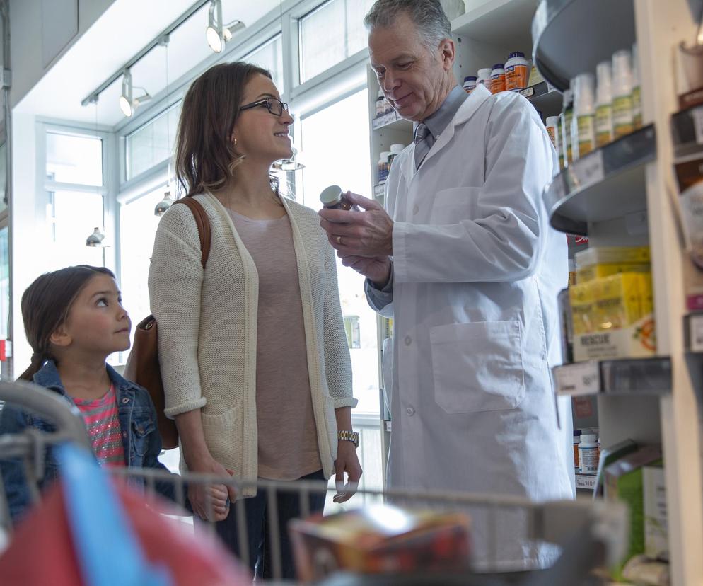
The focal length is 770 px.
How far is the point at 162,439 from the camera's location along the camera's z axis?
1819mm

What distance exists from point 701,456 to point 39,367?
163 centimetres

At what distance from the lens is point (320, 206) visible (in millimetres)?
5184

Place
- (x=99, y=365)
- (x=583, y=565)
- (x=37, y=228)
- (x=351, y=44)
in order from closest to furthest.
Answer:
(x=583, y=565) → (x=99, y=365) → (x=351, y=44) → (x=37, y=228)

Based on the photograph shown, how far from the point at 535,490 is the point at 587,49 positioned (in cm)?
90

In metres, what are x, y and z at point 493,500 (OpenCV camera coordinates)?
(0.13, 0.18, 0.68)

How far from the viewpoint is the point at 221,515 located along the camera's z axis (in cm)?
166

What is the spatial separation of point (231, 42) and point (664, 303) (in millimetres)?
5634

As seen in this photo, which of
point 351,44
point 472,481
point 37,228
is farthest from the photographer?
point 37,228

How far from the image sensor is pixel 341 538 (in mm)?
567

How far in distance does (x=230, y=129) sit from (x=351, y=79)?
10.1 ft

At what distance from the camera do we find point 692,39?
101 cm

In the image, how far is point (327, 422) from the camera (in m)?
1.82

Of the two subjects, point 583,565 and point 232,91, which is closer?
point 583,565

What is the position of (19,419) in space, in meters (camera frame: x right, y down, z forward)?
(-0.72, 0.27, 1.67)

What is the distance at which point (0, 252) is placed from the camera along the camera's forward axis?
26.0 ft

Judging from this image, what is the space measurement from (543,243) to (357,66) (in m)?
3.32

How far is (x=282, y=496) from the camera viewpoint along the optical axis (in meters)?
1.76

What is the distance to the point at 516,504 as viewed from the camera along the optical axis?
26.9 inches

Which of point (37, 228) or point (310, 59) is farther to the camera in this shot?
point (37, 228)

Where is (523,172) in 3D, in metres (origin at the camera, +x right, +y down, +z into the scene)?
(0.37, -0.26, 1.66)

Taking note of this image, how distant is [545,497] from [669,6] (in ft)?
3.39

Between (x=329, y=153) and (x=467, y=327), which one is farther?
(x=329, y=153)
